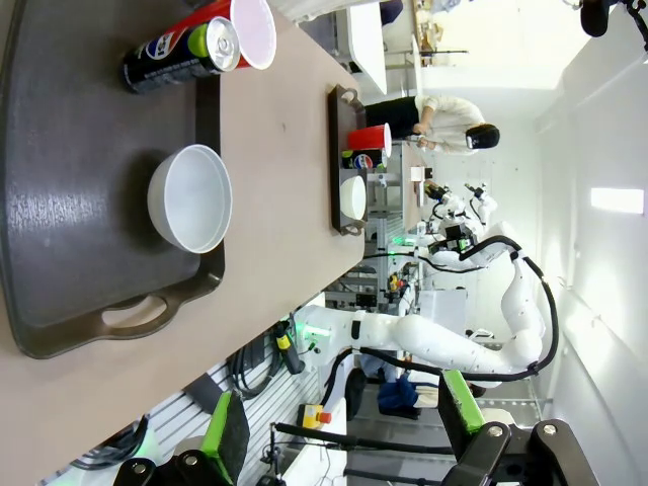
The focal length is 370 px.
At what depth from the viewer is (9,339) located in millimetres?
215

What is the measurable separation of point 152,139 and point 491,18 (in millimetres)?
4005

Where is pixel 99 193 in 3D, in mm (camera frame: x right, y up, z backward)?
(-205, 54, -304)

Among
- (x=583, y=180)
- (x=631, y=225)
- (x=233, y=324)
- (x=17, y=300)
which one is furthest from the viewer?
(x=583, y=180)

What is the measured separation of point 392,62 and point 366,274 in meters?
2.58

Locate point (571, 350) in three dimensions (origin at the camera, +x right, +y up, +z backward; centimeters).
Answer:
(286.3, -111.9, -331.8)

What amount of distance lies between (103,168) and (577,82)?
14.841ft

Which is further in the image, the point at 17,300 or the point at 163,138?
the point at 163,138

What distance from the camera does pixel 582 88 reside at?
9.756 feet

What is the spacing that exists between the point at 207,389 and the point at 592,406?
12.311 ft

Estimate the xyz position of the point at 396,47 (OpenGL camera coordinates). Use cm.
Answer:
(90.6, 230.6, -365.0)

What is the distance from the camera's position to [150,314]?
36.9 cm

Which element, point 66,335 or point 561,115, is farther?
point 561,115

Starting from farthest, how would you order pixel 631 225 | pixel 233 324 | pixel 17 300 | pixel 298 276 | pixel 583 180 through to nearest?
pixel 583 180
pixel 631 225
pixel 298 276
pixel 233 324
pixel 17 300

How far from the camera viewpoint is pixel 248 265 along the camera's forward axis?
0.57 meters

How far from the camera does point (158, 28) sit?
0.34 meters

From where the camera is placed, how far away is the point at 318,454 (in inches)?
42.57

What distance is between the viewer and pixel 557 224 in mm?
3911

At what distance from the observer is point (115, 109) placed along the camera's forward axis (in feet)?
1.00

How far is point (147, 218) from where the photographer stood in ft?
1.21

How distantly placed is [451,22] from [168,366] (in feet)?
13.41

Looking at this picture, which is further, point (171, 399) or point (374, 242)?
point (374, 242)

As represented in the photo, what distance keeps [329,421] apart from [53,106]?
3.765 ft
